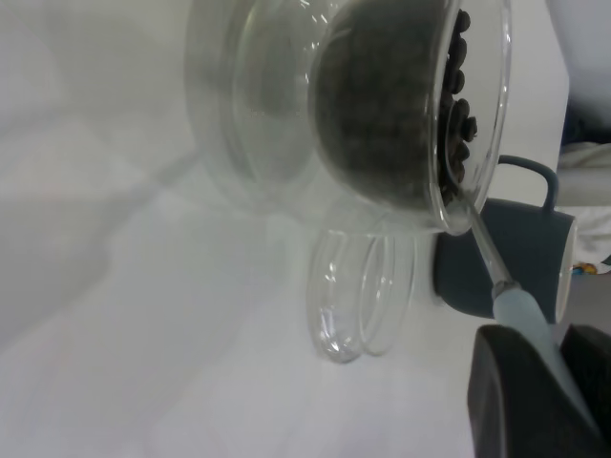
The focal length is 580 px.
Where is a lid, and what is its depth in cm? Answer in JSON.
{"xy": [361, 274], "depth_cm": 33.2}
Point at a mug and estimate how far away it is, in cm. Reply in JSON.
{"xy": [533, 238], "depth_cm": 41.3}
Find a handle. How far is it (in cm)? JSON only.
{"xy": [546, 172], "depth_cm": 43.1}
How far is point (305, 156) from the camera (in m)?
0.26
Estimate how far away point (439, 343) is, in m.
0.49
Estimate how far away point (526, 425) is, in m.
0.09
